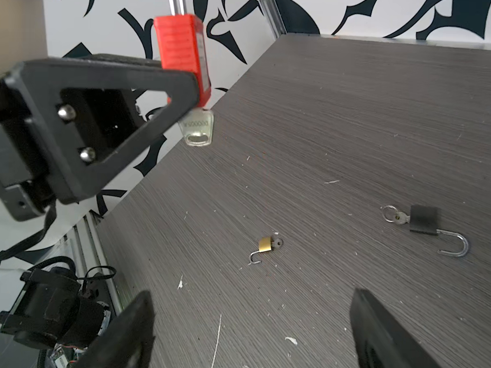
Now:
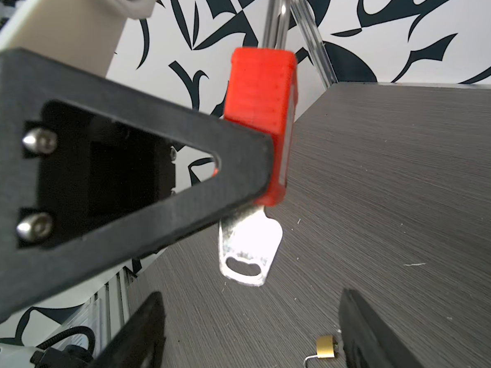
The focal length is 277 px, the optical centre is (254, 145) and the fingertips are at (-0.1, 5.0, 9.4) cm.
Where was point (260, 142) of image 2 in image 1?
[187, 78]
